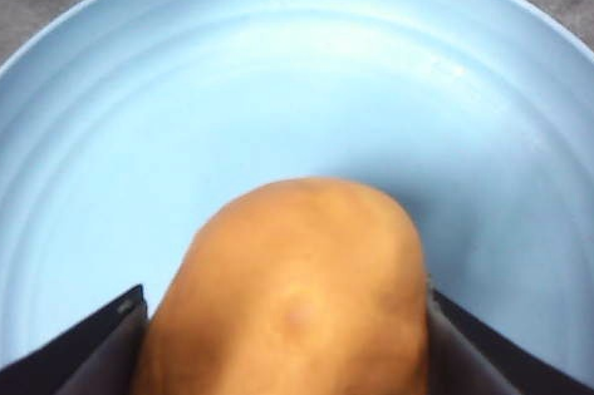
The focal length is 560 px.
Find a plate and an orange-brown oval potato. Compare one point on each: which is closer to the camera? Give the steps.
Plate: at (232, 68), depth ≈ 16.9 cm
Orange-brown oval potato: at (285, 337), depth ≈ 9.4 cm
Comparison: 9.4 < 16.9
Closer: orange-brown oval potato
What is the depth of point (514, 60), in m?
0.15
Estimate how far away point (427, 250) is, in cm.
15.4
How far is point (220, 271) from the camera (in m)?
0.10
